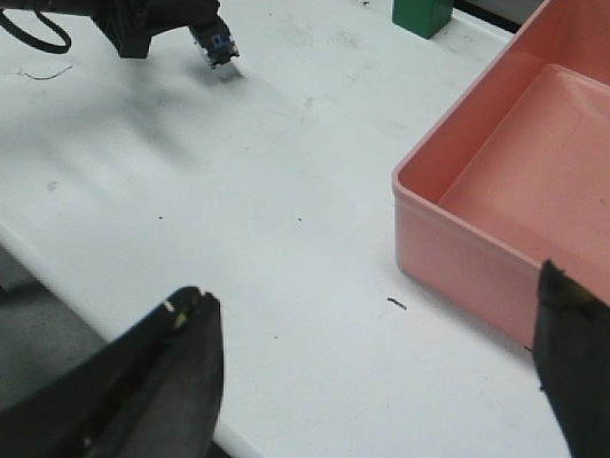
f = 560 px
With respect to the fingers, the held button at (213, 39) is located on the left.
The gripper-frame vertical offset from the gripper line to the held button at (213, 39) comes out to 0.3 cm up.
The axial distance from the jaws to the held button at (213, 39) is 40.7 cm.
